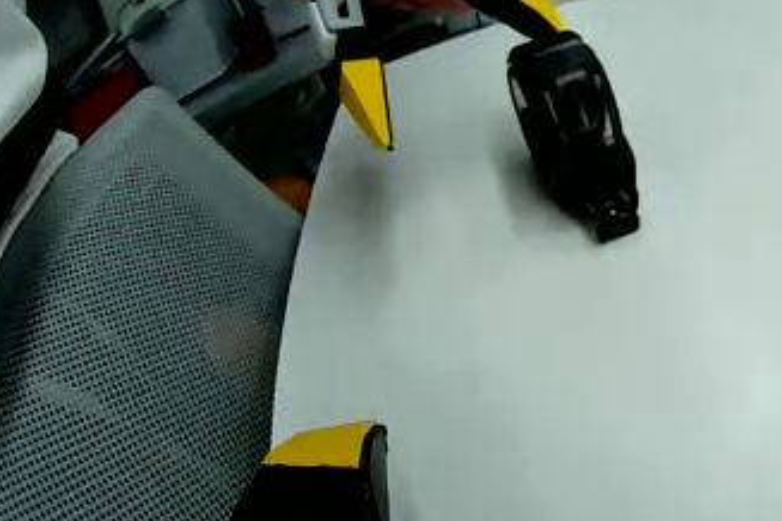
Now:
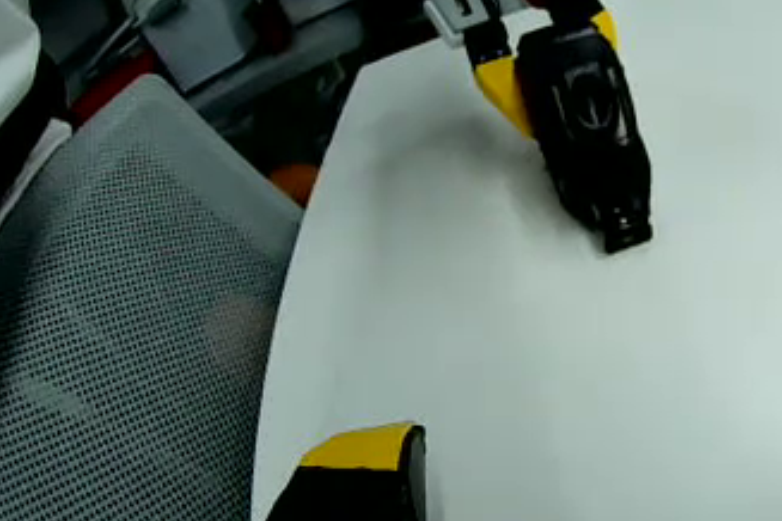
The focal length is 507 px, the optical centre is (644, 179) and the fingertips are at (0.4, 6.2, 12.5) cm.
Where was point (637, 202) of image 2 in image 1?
[626, 195]
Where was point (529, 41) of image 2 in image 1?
[520, 53]
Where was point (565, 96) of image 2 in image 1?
[557, 101]
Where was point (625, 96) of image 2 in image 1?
[610, 100]
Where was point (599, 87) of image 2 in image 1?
[587, 92]
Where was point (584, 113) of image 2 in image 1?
[576, 116]
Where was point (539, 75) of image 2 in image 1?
[531, 82]
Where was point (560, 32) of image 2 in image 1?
[547, 43]
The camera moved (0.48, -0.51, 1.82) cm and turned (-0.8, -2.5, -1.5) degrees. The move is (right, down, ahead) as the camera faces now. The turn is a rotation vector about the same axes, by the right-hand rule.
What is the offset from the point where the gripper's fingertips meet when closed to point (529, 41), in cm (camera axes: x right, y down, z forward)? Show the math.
Same point in image 1: (520, 53)
Lens distortion: small
Without the rotation = (520, 53) rotated by (0.8, 2.5, 1.5) degrees = (546, 44)
Disparity in x = 546 - 529 = 17 px
Pixels from centre = 546 - 644 = -98 px
Depth = (focal length * move right - pixels from centre * move ahead) / disparity = (507 * 0.48 - (-98) * 1.82) / 17 = (243.36 - (-178.36)) / 17 = 421.72 / 17 = 24.8 cm
Right of the camera ~ -5.9 cm
Down from the camera ~ -7.1 cm
From the fingertips = (right, down, depth) - fingertips = (-5.9, -7.1, 24.8) - (0.4, 6.2, 12.5) = (-6.3, -13.3, 12.3) cm
Between the fingers? no
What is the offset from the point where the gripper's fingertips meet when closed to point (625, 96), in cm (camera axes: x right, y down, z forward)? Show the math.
Same point in image 1: (610, 100)
Lens distortion: small
Without the rotation = (610, 100) rotated by (0.8, 2.5, 1.5) degrees = (634, 92)
Disparity in x = 634 - 625 = 9 px, too small to triangulate
Depth by eye ~ 23.0 cm
Right of the camera = (x - centre x) * depth / focal length = (625 - 644) * 23.0 / 507 = -0.9 cm
Down from the camera = (y - centre y) * depth / focal length = (96 - 179) * 23.0 / 507 = -3.8 cm
From the fingertips = (right, down, depth) - fingertips = (-0.9, -3.8, 23.0) - (0.4, 6.2, 12.5) = (-1.3, -10.0, 10.5) cm
Between the fingers? no
